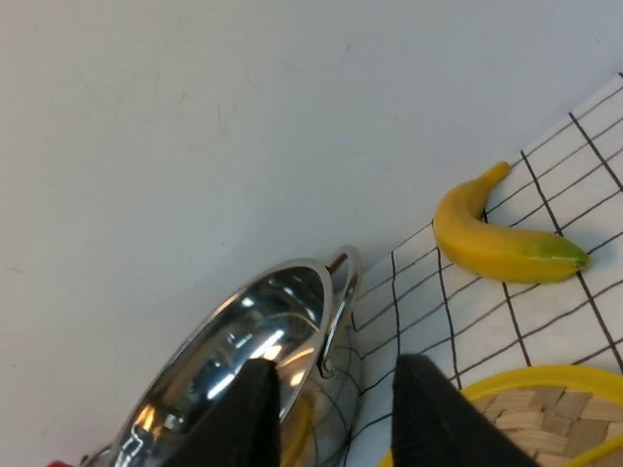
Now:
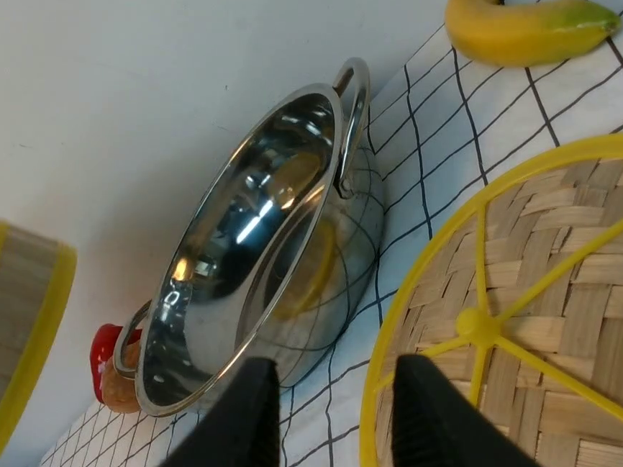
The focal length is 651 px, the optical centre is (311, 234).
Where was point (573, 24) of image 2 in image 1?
[547, 255]
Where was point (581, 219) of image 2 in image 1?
[546, 445]
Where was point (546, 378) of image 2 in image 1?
out of view
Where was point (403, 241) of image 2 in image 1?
[375, 427]
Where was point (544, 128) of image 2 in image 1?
[516, 343]
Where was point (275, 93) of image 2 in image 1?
[268, 255]
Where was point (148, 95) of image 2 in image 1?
[149, 243]
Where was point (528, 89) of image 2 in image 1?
[504, 303]
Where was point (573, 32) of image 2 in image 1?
[547, 262]
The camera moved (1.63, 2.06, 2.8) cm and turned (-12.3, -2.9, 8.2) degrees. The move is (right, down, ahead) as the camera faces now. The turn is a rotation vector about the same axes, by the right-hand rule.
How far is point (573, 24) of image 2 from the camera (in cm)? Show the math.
Match in image 1: (547, 255)
Lens distortion: small
Corrected for the turn = (547, 255) rotated by (12.3, 2.9, -8.2) degrees = (581, 75)
Disparity in y = 75 − 24 = 51 px
Pixels from centre = 75 − 234 = -159 px
Depth = (focal length × move down − pixels from centre × move ahead) / disparity = (651 × 2.06 − (-159) × 2.8) / 51 = (1341.06 − (-445.2)) / 51 = 1786.26 / 51 = 35.0 cm
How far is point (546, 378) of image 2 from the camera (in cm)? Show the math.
Match in image 1: out of view, so can't triangulate
Depth by eye ≈ 25.8 cm
